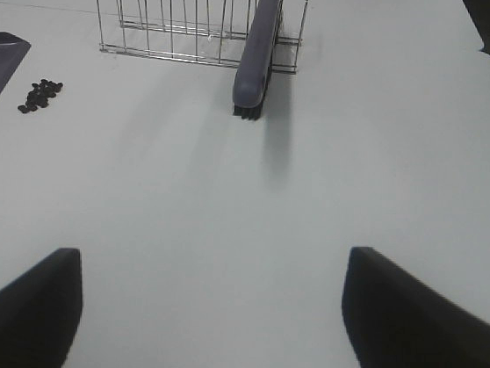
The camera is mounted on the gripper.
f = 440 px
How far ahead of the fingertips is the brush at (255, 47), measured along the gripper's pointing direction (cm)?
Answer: The brush at (255, 47) is 36.7 centimeters ahead.
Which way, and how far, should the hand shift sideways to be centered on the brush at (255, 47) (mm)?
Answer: Close to 51 millimeters to the right.
